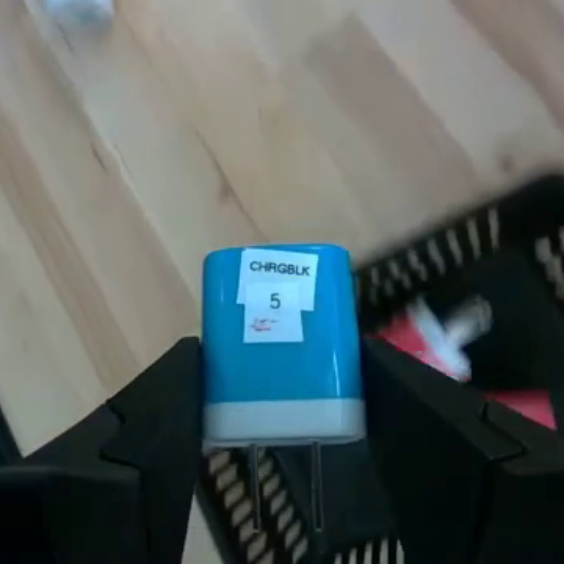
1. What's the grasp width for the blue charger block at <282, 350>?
31 millimetres or so.
